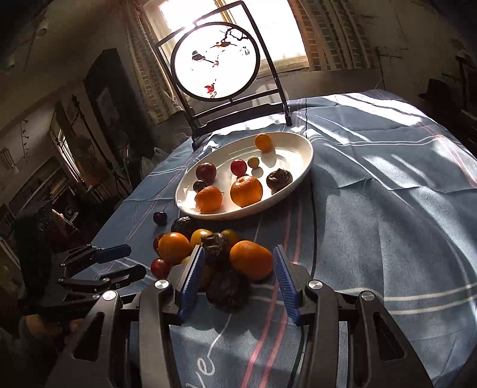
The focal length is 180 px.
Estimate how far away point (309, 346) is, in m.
0.04
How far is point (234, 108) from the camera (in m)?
1.22
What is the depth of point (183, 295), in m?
0.07
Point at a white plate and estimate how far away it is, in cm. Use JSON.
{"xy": [292, 155], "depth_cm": 31.6}
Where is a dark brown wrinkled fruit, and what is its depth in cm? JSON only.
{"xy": [227, 292], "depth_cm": 15.4}
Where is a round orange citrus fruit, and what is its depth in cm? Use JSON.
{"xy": [207, 198], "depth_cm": 26.2}
